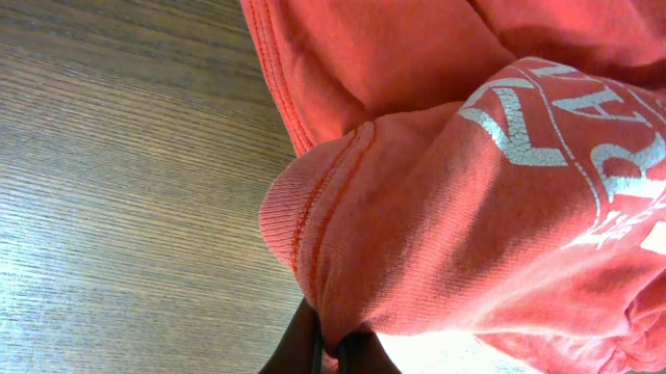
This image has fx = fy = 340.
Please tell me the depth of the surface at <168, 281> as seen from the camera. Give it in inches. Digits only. 6.6
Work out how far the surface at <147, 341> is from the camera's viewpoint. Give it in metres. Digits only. 0.173
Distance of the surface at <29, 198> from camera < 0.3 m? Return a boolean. true
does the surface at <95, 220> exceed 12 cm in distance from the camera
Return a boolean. true
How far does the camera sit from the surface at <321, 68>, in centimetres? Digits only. 14.5
